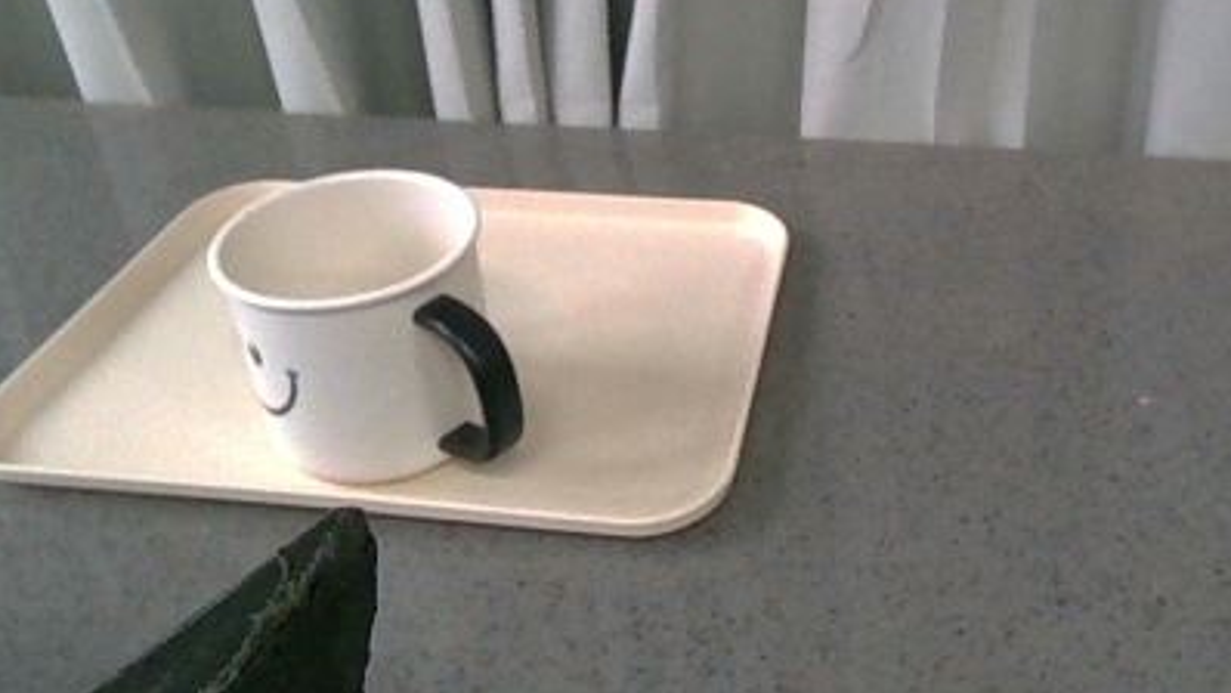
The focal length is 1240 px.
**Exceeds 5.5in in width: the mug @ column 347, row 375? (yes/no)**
no

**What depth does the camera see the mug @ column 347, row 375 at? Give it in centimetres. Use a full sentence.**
From the lens, the mug @ column 347, row 375 is about 43.2cm away.

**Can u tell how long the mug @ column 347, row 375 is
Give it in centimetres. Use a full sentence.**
The maximum extent of the mug @ column 347, row 375 is roughly 12.0cm.

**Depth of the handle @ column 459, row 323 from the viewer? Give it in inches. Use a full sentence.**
The z-distance from the camera to the handle @ column 459, row 323 is 16.8in.

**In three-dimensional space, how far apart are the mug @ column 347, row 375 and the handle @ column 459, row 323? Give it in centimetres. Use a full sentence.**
The vector from the mug @ column 347, row 375 to the handle @ column 459, row 323 has a length of 4.5cm.

